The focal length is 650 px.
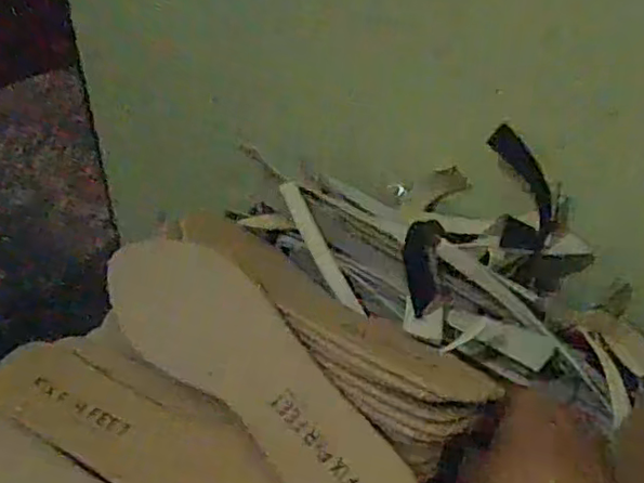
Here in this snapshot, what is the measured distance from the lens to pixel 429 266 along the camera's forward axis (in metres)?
0.437

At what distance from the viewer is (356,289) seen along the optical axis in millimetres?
450

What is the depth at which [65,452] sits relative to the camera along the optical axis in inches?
13.38

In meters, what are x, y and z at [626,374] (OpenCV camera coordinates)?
(0.191, 0.084, 0.430)

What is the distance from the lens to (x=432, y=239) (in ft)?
1.478

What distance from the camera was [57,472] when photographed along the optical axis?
1.093 feet

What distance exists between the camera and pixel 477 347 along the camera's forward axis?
43.2 cm

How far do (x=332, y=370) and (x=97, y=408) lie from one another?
0.442ft

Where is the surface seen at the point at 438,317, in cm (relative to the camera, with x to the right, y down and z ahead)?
(7.4, 4.9, 42.5)

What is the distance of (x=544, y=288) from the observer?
0.459 m

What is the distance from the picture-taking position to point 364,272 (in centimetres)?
45.5

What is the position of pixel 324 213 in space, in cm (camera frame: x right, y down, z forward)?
(0.1, -2.0, 48.0)

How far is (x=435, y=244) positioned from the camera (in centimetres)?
45.1
